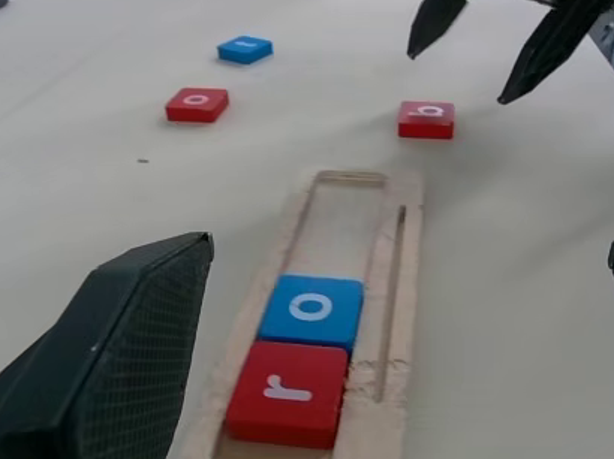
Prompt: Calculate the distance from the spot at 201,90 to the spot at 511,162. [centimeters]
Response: Somewhere around 19.6 centimeters.

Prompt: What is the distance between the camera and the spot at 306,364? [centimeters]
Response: It's roughly 17.1 centimeters from the lens.

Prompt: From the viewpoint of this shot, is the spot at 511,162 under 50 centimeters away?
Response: yep

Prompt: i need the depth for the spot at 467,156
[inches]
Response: About 11.7 inches.

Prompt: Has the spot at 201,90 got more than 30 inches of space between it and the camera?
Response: nope

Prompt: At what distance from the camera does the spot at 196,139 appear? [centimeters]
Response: The camera is 33.3 centimeters from the spot at 196,139.

